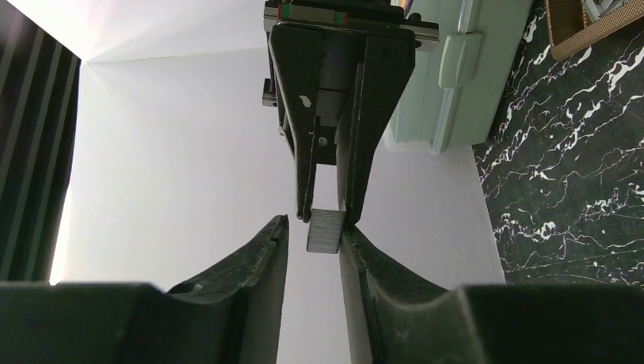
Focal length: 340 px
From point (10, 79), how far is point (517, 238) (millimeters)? A straight line from point (10, 79) to point (517, 238) would be 2974 mm long.
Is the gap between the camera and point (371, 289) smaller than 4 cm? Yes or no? no
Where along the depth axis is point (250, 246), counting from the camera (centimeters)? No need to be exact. From the lens, point (250, 246) is about 11 cm away.
